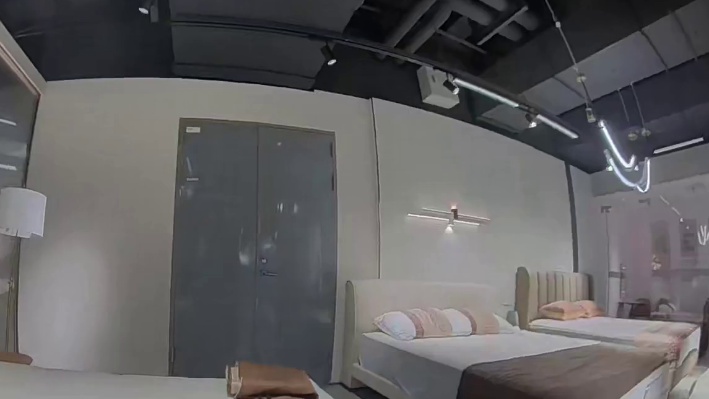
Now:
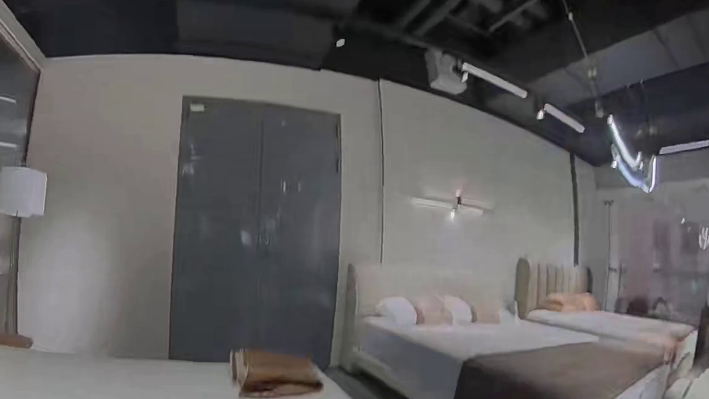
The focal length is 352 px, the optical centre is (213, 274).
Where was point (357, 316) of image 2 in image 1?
[356, 332]
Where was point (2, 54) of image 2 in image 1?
[2, 78]
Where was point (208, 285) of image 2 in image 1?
[207, 305]
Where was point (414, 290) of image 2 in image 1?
[413, 304]
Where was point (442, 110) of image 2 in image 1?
[435, 125]
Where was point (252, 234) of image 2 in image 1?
[250, 253]
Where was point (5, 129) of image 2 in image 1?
[6, 151]
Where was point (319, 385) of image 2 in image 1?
[314, 396]
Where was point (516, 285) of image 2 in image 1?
[516, 294]
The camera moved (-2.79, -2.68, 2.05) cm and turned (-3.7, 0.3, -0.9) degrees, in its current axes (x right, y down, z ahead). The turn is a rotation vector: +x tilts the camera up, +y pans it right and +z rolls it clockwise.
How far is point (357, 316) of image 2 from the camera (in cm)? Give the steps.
In image 1: (356, 332)
Lens distortion: too large to triangulate
Estimated depth ≈ 279.0 cm
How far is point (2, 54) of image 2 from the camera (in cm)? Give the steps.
In image 1: (2, 78)
Lens distortion: too large to triangulate
Estimated depth ≈ 206.8 cm
